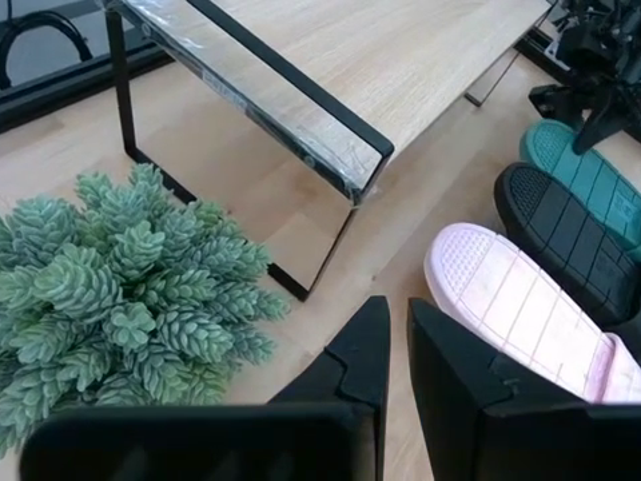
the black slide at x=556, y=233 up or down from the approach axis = down
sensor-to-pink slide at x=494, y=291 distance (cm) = 35
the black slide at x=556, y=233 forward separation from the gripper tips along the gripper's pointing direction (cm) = 28
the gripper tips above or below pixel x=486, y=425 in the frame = above
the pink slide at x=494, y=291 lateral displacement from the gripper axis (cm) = right: 10
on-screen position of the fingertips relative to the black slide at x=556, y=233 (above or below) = below
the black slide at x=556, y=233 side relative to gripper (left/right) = right
